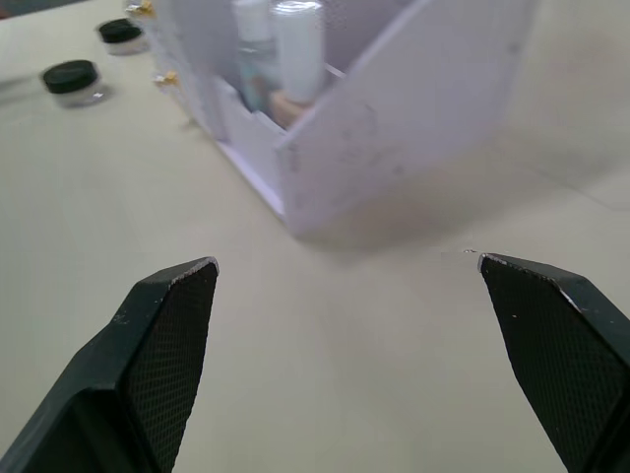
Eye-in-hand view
The organizer seen at 394,109 and pixel 145,458: distance (m)? It's about 0.210 m.
From where this photo was taken, how far away is pixel 255,52 (m)? About 0.220 m from the camera.
Where along the depth axis is the organizer seen at 394,109, counting from the camera (m)? It's roughly 0.227 m from the lens.
how far away is pixel 145,458 from the camera in this shot
I need it in m. Roughly 0.061 m from the viewpoint.
Estimate the real-world distance between pixel 75,95 and pixel 255,52. I need it in m. About 0.269 m apart.
Is the separation between pixel 75,95 and the camera under 0.3 m? No.
